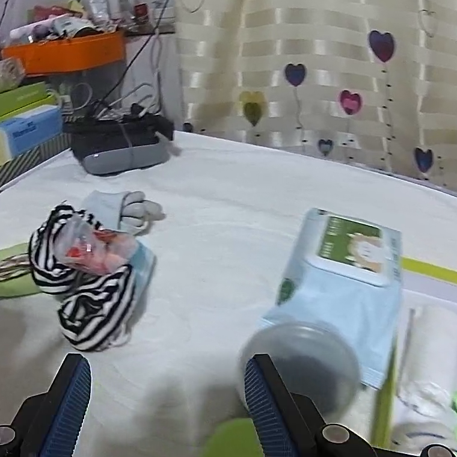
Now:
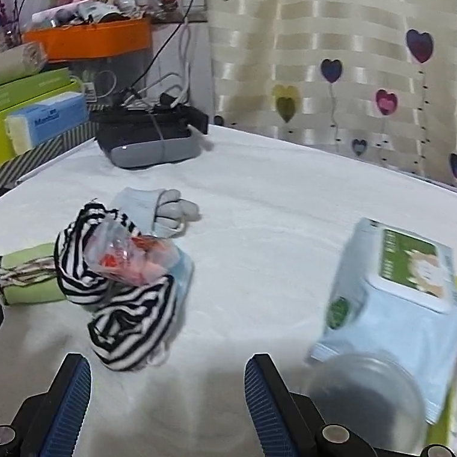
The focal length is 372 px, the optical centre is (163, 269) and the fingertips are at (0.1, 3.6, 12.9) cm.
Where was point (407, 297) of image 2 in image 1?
[344, 273]
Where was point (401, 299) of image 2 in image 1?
[338, 275]
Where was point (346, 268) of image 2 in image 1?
[294, 253]
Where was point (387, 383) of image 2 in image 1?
[327, 351]
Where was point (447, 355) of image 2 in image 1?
[387, 326]
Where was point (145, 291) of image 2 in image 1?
[107, 279]
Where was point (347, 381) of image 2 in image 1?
[287, 350]
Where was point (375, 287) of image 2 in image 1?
[313, 265]
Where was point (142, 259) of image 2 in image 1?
[103, 250]
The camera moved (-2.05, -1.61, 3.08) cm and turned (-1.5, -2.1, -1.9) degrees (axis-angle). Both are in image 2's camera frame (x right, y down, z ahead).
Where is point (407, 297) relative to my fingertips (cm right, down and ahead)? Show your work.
Same point in image 1: (344, 273)
Lens distortion: too large to triangulate
Estimated depth ≈ 18.8 cm
Right of the camera ≈ 14.6 cm
Down from the camera ≈ 1.7 cm
From the fingertips = (right, down, depth) - fingertips = (14.6, 1.7, 18.8) - (0.1, 3.6, 12.9) = (14.5, -1.9, 5.9) cm
Would closing now pinch that exact spot? no
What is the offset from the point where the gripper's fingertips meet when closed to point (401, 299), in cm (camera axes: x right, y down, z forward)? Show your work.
Same point in image 1: (338, 275)
Lens distortion: too large to triangulate
Estimated depth ≈ 18.9 cm
Right of the camera ≈ 14.2 cm
Down from the camera ≈ 1.8 cm
From the fingertips = (right, down, depth) - fingertips = (14.2, 1.8, 18.9) - (0.1, 3.6, 12.9) = (14.1, -1.8, 6.0) cm
Would closing now pinch that exact spot? no
